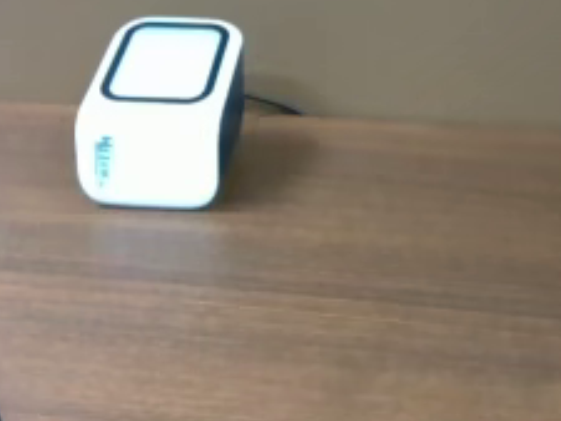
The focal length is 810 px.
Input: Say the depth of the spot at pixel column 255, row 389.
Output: about 0.38 m
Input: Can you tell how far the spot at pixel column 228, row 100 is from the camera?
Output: about 0.51 m
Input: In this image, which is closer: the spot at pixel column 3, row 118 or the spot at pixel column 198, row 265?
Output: the spot at pixel column 198, row 265
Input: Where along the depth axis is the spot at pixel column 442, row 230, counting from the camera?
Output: about 0.48 m
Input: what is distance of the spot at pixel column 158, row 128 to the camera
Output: about 0.50 m
